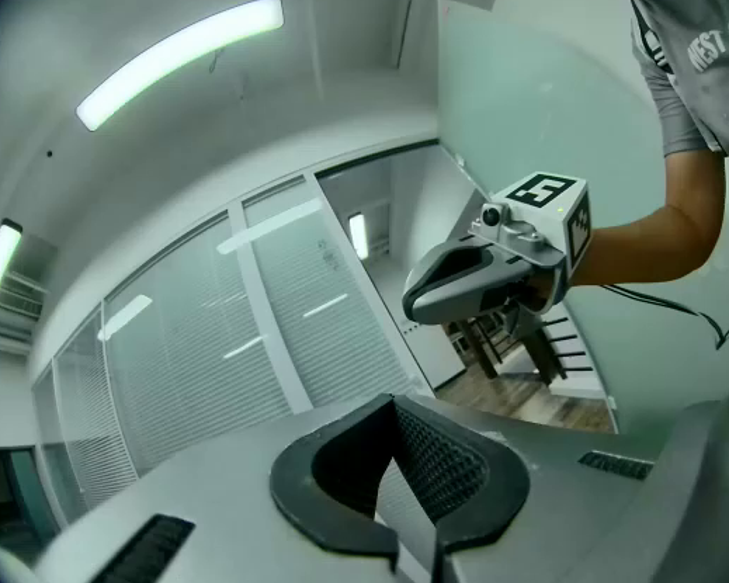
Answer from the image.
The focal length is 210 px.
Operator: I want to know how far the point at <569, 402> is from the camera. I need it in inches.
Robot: Depth: 50.7 in.
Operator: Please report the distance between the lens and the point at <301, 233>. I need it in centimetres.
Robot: 98.4 cm from the camera.
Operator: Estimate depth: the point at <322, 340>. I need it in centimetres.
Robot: The camera is 83.6 cm from the point at <322, 340>.
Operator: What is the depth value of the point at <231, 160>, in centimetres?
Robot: 110.7 cm.
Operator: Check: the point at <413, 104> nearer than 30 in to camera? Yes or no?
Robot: No
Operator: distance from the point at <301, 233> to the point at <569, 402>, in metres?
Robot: Roughly 2.536 m in a straight line.
